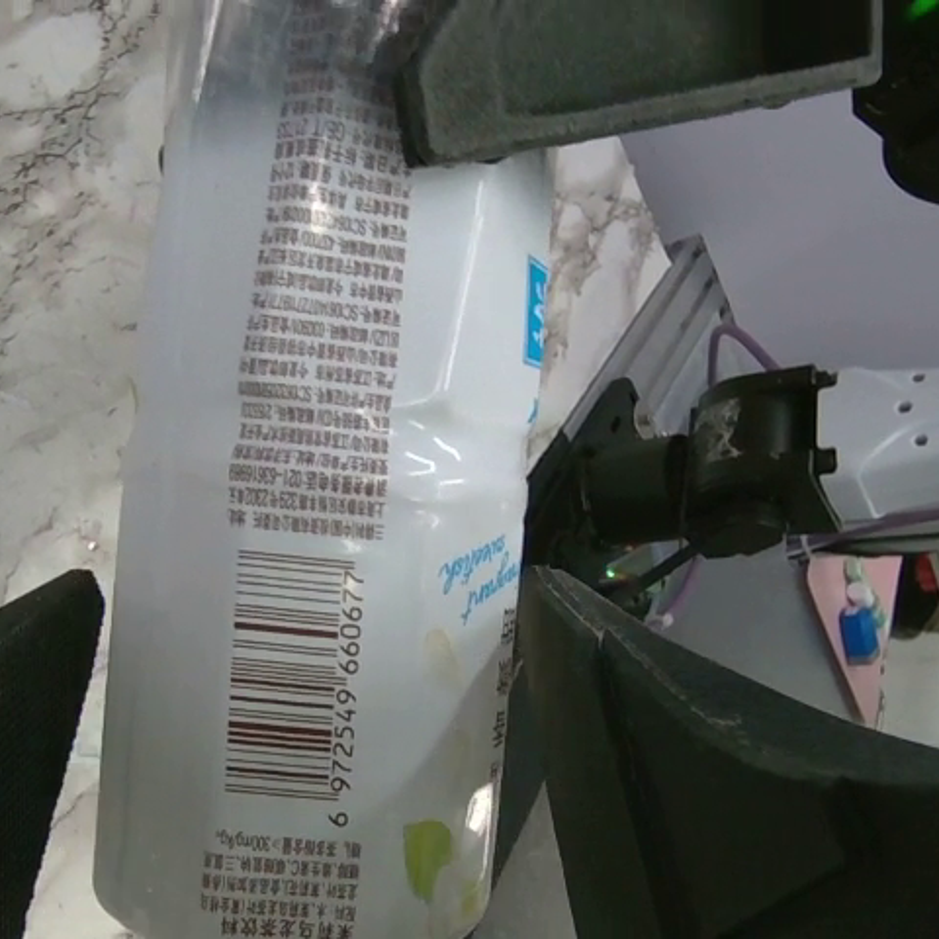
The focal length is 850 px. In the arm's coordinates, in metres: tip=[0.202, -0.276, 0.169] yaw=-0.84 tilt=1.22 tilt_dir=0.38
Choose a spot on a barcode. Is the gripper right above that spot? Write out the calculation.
Barcode: at (288, 675)
Where the gripper would land: (306, 585)
Offset right in the image ≈ -0.028 m
Offset up in the image ≈ -0.015 m
Image right, in the arm's axes = (cos(yaw), sin(yaw)) = (cos(-0.84), sin(-0.84)) = (0.667, -0.745)
Image up, in the arm's axes = (-sin(yaw), cos(yaw)) = (0.745, 0.667)
Move = offset right * image right + offset up * image up = -0.028 * (0.667, -0.745) + (-0.015) * (0.745, 0.667) = (-0.030, 0.011) m
New position = tip + move = (0.202, -0.276) + (-0.030, 0.011) = (0.172, -0.265) m
Distance to move = sqrt((-0.030)^2 + 0.011^2) = 0.032 m
Lined up (within 0.02 m)? 0.032 >= 0.02, so no
